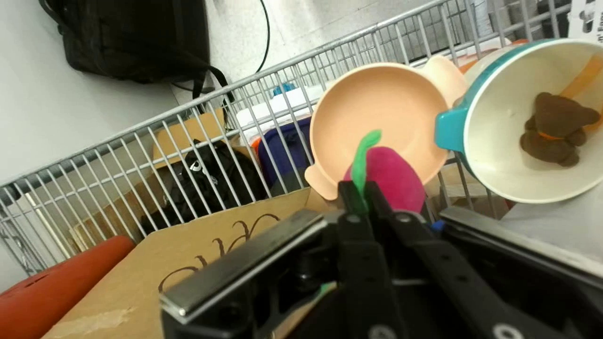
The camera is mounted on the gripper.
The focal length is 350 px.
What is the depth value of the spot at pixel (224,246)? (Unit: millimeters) 318 mm
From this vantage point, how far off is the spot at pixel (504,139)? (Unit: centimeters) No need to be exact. 31 cm
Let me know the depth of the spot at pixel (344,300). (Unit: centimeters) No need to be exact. 9 cm
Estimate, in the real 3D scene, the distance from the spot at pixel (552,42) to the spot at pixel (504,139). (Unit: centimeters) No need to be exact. 10 cm
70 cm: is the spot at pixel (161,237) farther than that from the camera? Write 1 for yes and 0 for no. 0
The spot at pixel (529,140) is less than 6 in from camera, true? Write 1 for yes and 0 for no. 0
